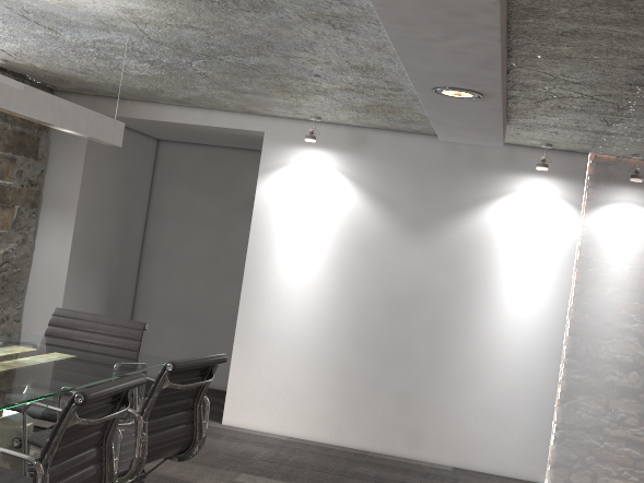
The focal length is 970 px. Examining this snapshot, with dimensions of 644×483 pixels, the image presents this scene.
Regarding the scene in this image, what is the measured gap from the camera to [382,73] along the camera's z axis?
4.54 m

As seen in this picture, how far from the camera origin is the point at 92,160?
706 cm

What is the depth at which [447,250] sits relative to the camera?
6434 mm

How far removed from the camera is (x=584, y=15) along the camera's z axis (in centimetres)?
307

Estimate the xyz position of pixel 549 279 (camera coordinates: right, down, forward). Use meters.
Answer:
(1.48, 0.24, 6.30)

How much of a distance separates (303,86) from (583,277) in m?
1.88

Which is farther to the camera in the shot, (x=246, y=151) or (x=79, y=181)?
(x=246, y=151)

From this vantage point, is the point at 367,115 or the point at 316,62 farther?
the point at 367,115

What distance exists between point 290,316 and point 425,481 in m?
1.47

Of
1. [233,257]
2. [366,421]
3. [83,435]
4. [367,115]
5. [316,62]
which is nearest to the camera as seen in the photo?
[83,435]

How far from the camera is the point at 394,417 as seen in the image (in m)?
6.46

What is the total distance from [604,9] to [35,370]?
2320 millimetres

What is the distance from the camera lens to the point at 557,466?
5456 millimetres

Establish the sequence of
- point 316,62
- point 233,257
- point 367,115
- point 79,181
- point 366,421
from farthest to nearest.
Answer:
point 233,257, point 79,181, point 366,421, point 367,115, point 316,62

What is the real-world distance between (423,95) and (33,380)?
1989mm

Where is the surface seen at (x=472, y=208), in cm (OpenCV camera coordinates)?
(100, -22, 641)

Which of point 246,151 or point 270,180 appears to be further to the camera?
point 246,151

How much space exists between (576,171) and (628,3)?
11.5 ft

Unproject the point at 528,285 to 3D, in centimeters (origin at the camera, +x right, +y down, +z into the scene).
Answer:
(135, 29, 633)

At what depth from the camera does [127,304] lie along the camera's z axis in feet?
26.7

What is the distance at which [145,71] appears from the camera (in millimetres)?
5502

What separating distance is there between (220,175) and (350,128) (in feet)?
6.27

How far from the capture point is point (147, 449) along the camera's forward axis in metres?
3.39
